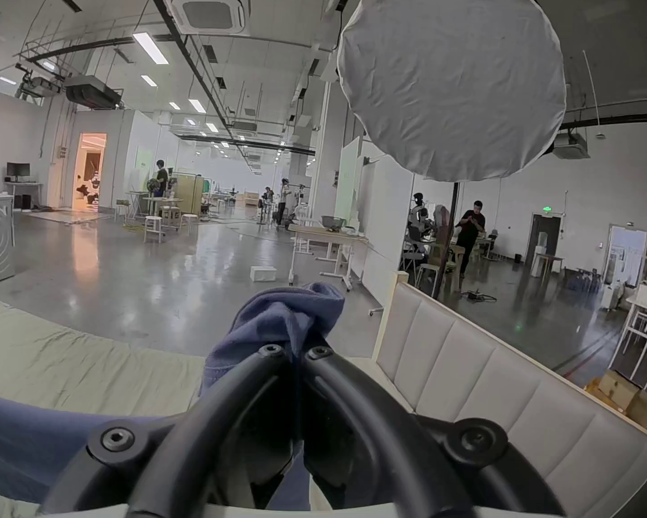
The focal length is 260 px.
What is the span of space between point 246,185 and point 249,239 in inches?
84.01

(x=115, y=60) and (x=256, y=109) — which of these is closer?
(x=115, y=60)

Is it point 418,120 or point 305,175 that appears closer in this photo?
point 418,120

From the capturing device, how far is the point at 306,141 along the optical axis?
6772mm

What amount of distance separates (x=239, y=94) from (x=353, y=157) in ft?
16.846

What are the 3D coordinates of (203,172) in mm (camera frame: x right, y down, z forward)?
(-3318, -2348, 6258)

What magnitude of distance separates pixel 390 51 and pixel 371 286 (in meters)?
2.772

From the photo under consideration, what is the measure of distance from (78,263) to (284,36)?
6.062 metres

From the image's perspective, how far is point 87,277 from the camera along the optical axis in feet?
6.740

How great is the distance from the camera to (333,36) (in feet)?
11.572

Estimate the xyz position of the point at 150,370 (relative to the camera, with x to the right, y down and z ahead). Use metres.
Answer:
(-0.569, 0.402, 0.691)

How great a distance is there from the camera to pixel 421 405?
2.313 feet

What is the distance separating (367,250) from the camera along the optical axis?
3462mm

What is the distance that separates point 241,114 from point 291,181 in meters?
2.837

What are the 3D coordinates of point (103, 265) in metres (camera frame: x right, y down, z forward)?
(-2.806, 0.182, 2.487)

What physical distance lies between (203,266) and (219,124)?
519.6cm

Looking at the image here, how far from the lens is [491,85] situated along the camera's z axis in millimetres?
573

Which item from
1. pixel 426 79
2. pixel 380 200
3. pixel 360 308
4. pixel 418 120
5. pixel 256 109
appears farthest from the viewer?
pixel 256 109

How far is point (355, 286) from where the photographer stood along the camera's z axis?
3528 mm

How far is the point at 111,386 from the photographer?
547mm

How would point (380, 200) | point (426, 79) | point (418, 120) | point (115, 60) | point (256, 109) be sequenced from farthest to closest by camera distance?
point (256, 109)
point (115, 60)
point (380, 200)
point (418, 120)
point (426, 79)

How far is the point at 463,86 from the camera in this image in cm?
62.4

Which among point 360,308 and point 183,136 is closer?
point 360,308
